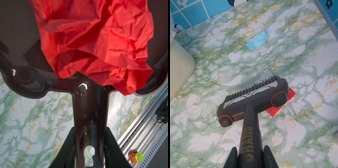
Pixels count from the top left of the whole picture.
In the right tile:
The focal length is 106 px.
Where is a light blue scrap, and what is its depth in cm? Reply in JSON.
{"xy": [257, 40], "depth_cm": 35.3}
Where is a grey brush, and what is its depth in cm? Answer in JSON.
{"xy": [252, 98], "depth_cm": 16.8}
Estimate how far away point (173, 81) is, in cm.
34.3
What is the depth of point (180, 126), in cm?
35.1
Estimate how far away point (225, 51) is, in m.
0.39
